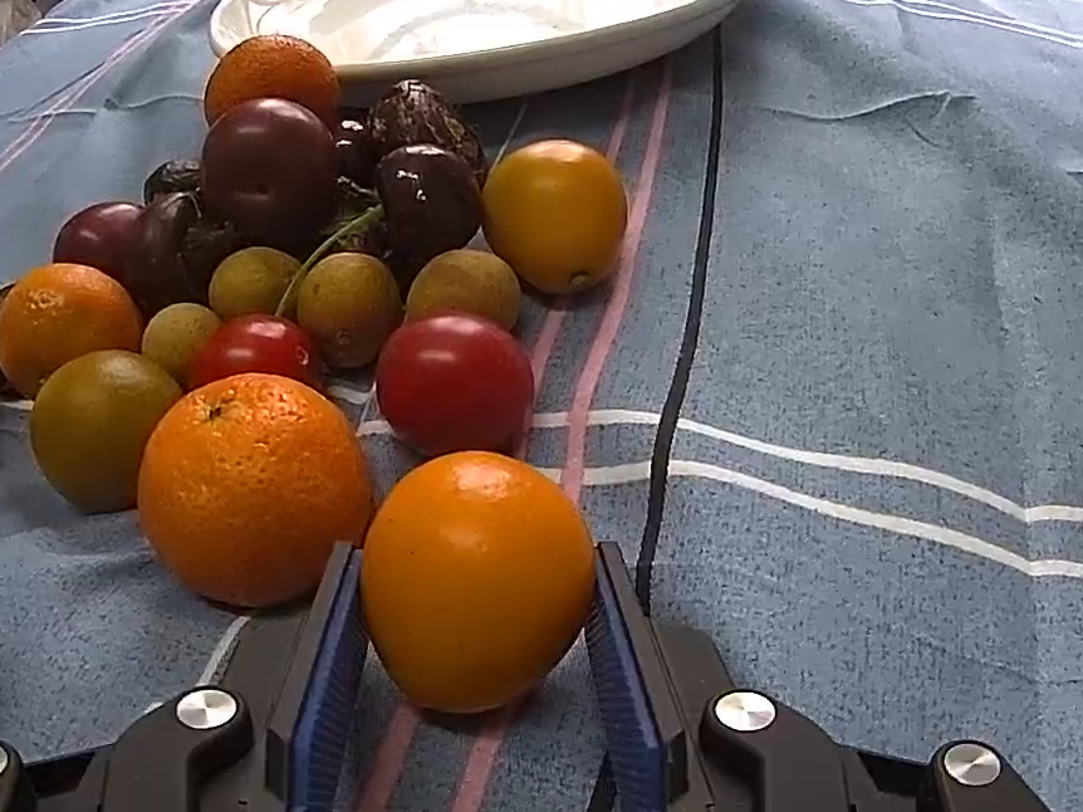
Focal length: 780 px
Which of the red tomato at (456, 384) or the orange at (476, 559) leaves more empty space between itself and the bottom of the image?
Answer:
the red tomato
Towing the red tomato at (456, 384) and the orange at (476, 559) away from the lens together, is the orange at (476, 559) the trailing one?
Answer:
yes
